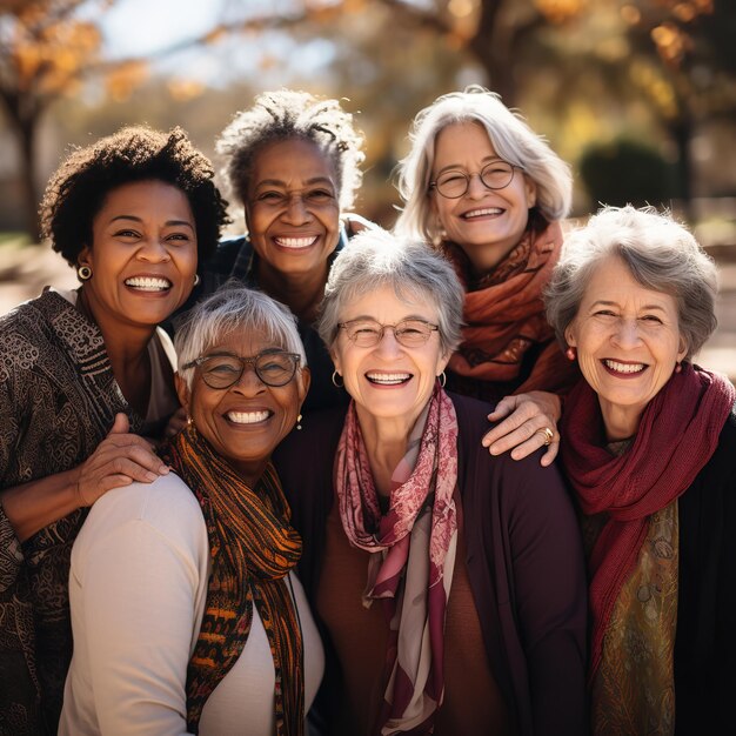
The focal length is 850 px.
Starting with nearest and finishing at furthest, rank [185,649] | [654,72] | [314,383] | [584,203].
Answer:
[185,649]
[314,383]
[654,72]
[584,203]

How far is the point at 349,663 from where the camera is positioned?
313 cm

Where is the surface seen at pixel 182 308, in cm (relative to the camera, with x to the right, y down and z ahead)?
(-90, -29, 414)

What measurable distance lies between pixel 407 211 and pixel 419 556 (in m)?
1.98

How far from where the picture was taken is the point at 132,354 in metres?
3.46

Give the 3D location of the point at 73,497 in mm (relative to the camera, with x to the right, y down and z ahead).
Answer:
(-984, 434, 2846)

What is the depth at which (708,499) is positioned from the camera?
9.64 ft

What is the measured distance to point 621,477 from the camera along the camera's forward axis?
2980mm

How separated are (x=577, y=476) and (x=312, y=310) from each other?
1684 mm

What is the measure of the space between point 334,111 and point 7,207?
3039cm

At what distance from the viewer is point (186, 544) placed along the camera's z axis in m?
2.58

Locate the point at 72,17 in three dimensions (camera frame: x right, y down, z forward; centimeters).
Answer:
(-455, -539, 1309)

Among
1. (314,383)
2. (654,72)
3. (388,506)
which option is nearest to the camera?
(388,506)

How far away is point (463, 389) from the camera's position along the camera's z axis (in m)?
3.98

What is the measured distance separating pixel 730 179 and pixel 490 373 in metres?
34.5

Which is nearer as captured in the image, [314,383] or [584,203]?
[314,383]

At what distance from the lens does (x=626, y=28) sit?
14.6 m

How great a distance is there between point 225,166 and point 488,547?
238cm

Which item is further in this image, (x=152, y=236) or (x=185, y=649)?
(x=152, y=236)

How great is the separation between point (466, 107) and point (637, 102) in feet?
57.4

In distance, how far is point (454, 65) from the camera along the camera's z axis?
17.8 metres

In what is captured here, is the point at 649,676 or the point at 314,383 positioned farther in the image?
the point at 314,383

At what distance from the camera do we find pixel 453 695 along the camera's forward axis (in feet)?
9.86
